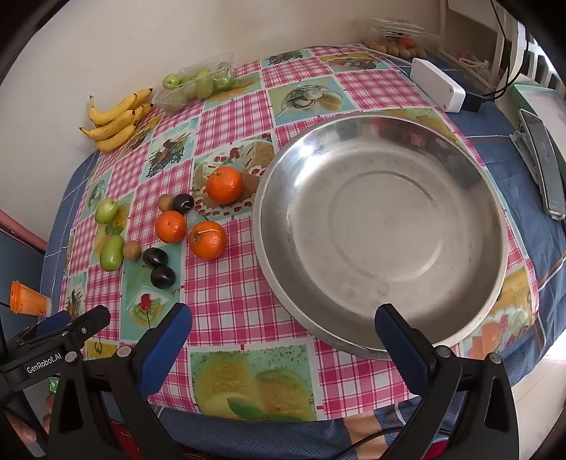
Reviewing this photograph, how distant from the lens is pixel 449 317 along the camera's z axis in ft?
0.41

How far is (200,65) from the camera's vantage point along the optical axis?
353 millimetres

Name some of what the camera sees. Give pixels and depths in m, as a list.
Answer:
- steel bowl (460,198): 0.160 m

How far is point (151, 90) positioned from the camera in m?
0.38

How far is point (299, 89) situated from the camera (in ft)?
0.92

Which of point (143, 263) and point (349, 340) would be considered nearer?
point (349, 340)

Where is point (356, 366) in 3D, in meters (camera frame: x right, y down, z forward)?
(0.056, 0.094, 0.139)

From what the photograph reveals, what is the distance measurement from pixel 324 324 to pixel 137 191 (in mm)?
337

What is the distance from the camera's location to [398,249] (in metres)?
0.17

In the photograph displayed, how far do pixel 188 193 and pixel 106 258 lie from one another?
146 mm

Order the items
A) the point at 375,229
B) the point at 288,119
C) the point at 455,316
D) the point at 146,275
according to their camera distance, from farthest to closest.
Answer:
the point at 288,119, the point at 146,275, the point at 375,229, the point at 455,316

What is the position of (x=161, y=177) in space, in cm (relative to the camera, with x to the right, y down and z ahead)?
(-18.2, -9.9, 28.1)

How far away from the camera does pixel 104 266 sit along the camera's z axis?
21.7 centimetres

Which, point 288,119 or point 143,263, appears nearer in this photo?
point 143,263

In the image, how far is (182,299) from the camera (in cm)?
19.8

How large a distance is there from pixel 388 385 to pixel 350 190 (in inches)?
6.94

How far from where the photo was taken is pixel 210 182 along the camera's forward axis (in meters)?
0.20

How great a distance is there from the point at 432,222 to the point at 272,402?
21.1cm
